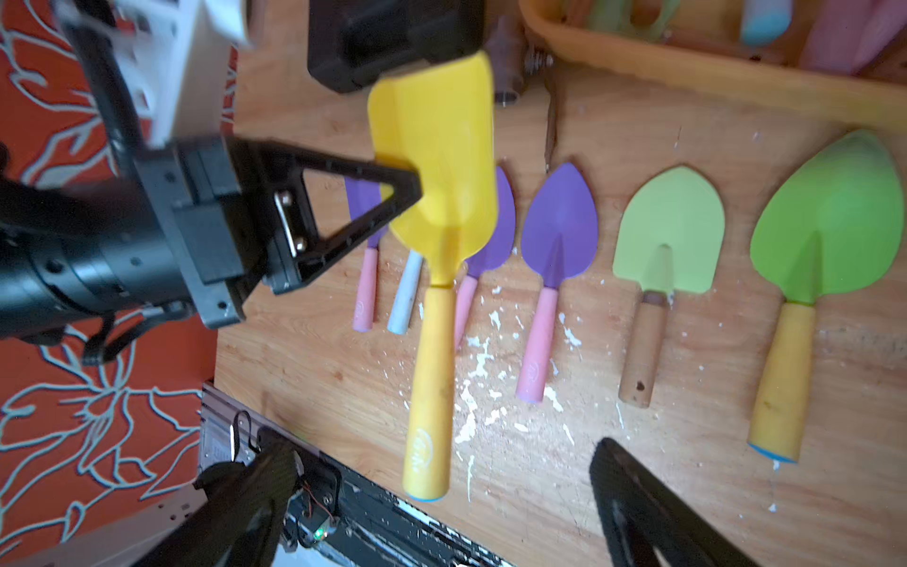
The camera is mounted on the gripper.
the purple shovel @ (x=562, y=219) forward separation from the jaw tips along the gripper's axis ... 24.1 cm.
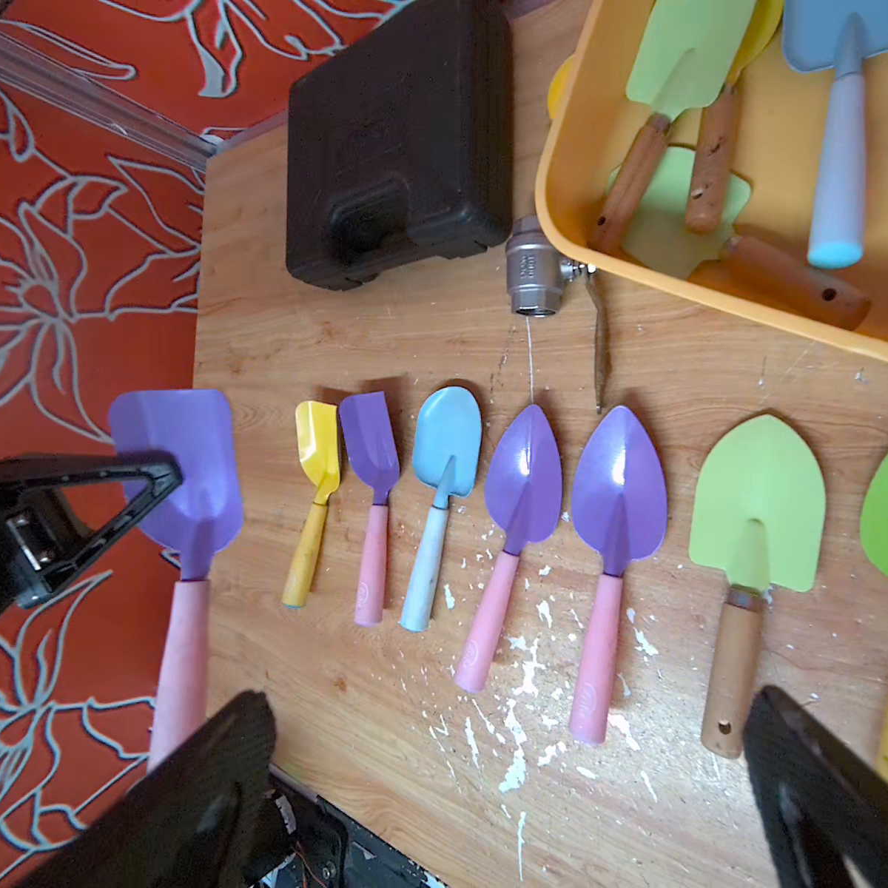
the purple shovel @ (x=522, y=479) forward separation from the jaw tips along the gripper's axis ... 27.8 cm.
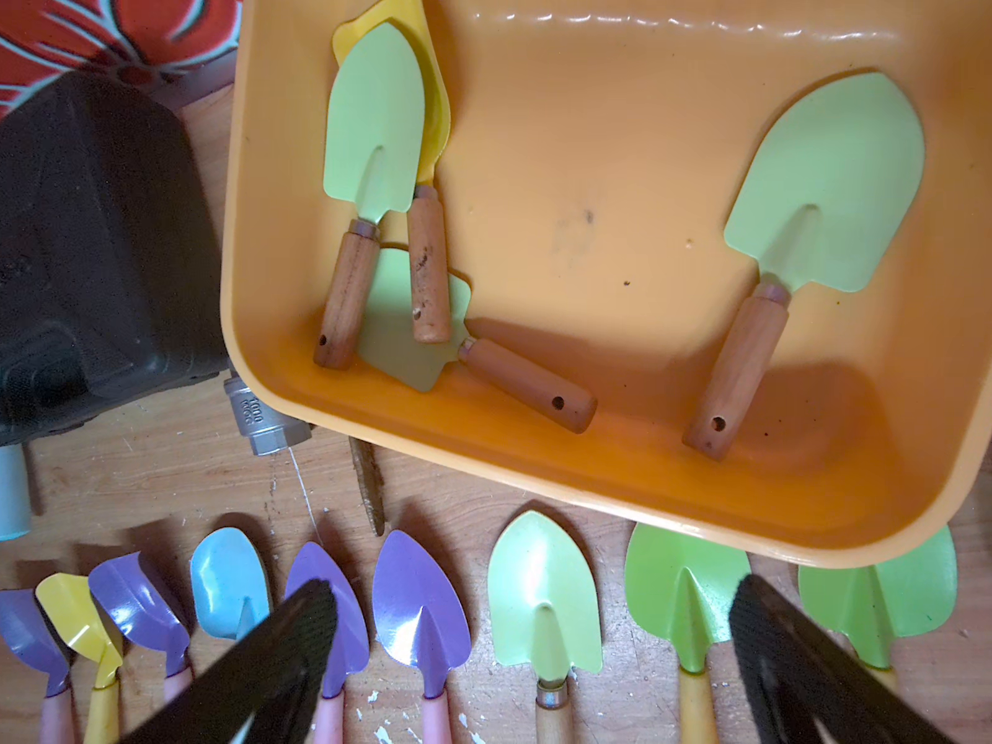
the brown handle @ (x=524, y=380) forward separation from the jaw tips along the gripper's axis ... 14.4 cm.
